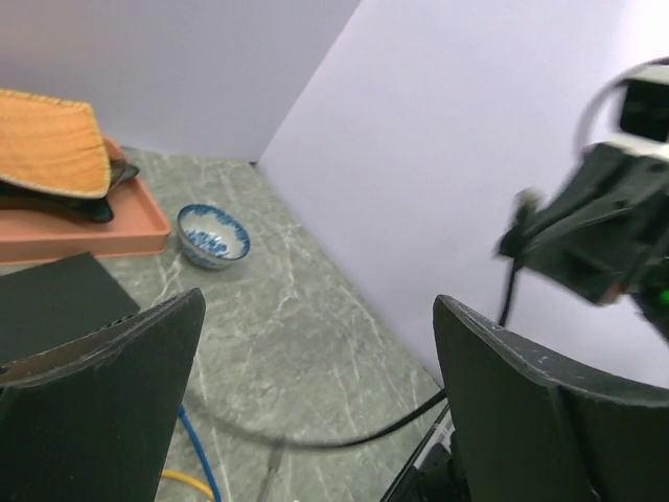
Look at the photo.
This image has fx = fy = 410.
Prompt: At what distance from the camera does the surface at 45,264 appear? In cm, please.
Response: 45.5 cm

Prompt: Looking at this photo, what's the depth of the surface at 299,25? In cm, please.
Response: 78.6 cm

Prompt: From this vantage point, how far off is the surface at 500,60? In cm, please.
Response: 71.6 cm

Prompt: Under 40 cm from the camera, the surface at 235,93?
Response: no

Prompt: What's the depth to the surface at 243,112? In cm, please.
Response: 87.0 cm

